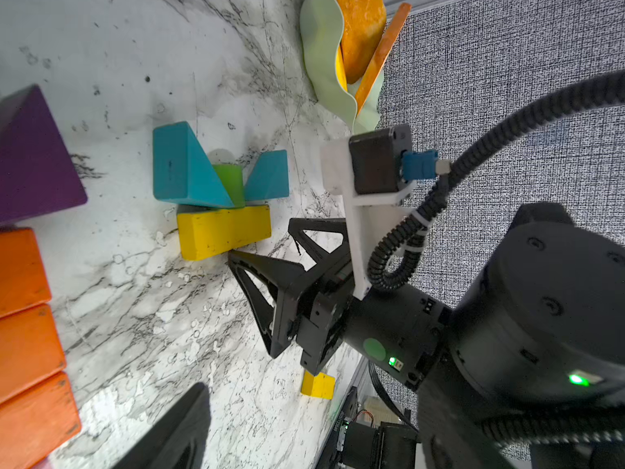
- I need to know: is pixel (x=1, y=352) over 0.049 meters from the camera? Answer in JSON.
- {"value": true}
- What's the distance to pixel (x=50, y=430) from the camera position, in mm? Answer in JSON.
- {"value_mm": 107}
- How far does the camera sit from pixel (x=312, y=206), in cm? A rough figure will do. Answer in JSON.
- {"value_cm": 37}
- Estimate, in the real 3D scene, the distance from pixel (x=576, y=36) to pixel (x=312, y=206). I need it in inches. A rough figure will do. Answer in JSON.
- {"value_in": 22}
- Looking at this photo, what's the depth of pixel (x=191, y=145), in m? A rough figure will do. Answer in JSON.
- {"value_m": 0.15}
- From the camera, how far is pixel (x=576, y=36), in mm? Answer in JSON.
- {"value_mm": 493}
